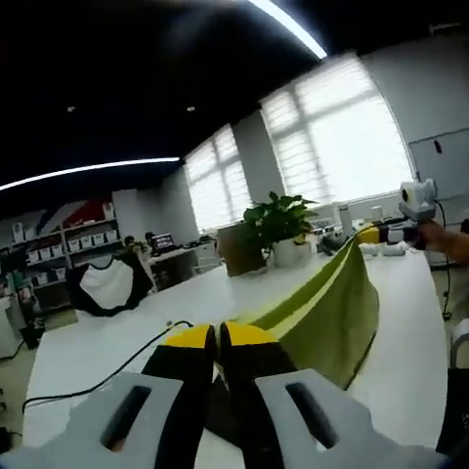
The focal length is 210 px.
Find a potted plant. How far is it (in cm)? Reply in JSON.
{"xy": [277, 224], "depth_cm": 96.6}
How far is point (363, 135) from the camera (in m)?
1.703
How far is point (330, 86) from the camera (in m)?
1.782
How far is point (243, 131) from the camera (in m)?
2.970
